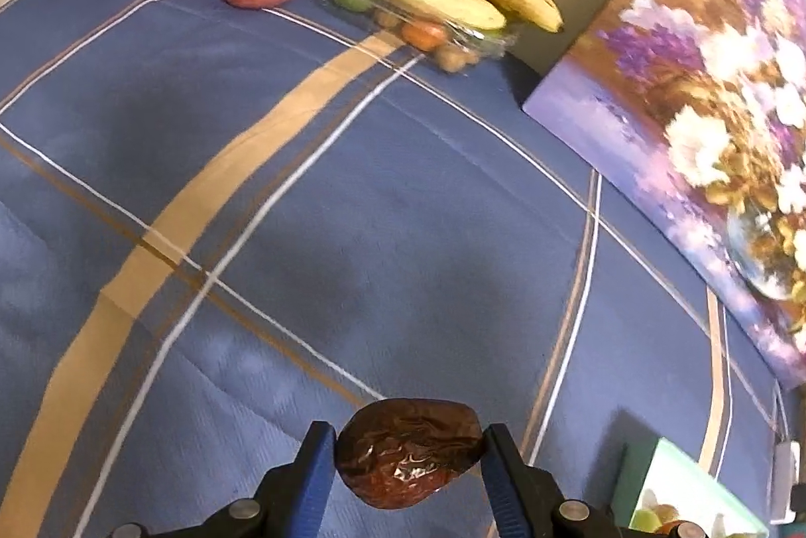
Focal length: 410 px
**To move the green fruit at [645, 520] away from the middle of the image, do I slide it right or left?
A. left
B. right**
B. right

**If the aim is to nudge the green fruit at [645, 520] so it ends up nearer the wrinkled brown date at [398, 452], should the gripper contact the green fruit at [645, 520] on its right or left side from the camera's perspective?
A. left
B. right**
B. right

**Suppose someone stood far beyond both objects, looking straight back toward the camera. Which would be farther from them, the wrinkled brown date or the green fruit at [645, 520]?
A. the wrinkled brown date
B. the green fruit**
A. the wrinkled brown date

